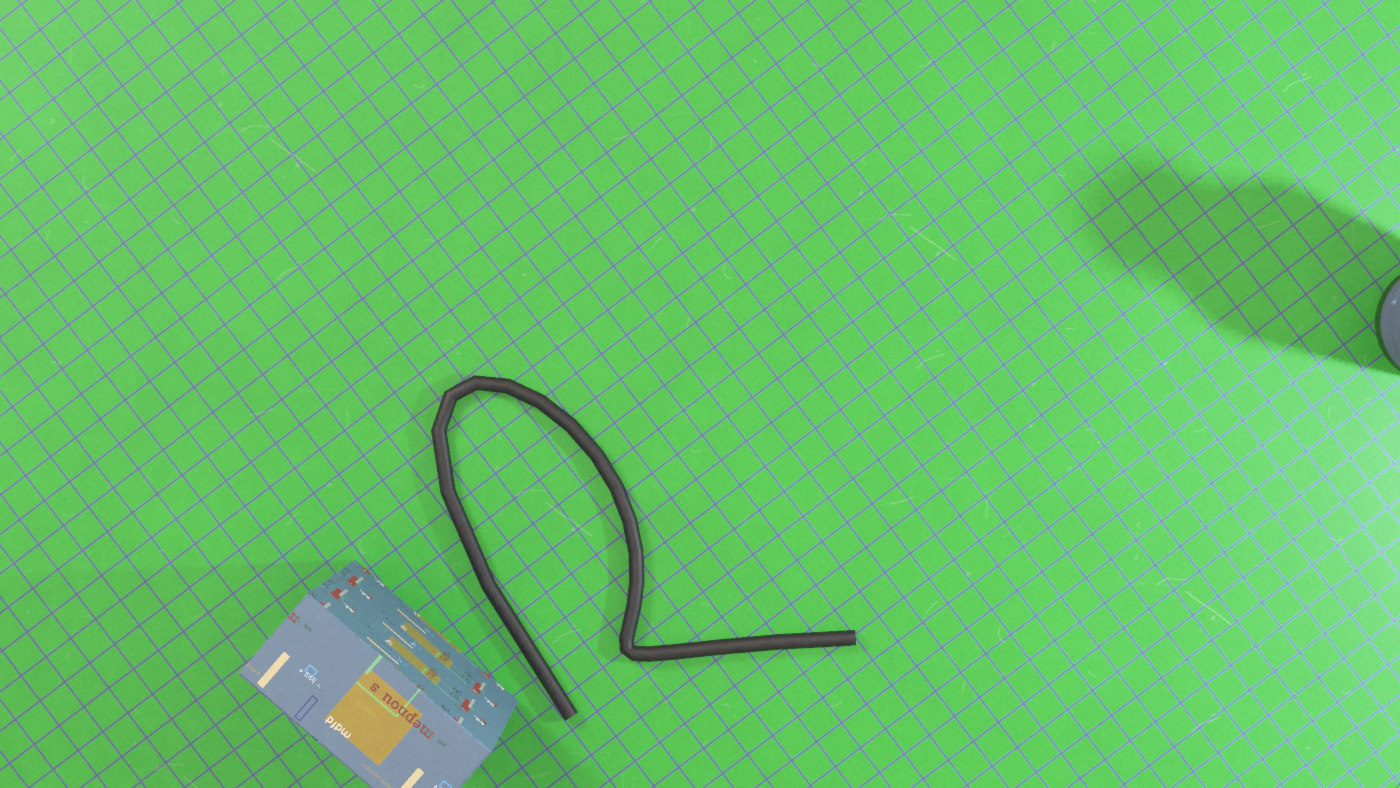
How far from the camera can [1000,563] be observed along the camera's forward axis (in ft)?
5.366

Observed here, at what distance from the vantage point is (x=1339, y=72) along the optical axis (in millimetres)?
1629

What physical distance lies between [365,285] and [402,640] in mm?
173

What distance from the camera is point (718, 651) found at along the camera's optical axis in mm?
1632

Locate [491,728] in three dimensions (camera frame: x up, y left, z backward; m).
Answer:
(-0.127, 0.079, -1.510)

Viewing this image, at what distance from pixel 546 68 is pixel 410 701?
30.4 centimetres

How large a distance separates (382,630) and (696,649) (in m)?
0.165

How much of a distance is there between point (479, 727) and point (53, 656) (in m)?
0.239

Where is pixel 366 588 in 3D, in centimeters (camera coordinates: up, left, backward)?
(-7.7, 13.3, -158.7)

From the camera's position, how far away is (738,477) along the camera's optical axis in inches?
64.39

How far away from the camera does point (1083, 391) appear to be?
163.3cm

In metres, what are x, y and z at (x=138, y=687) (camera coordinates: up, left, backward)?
(-0.121, 0.231, -1.640)

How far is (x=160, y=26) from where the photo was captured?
1.633 metres

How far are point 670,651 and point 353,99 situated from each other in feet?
0.855

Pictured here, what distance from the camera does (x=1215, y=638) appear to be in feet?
5.366

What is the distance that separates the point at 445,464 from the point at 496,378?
41 mm

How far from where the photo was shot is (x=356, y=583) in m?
1.577

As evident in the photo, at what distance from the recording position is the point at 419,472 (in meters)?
1.637
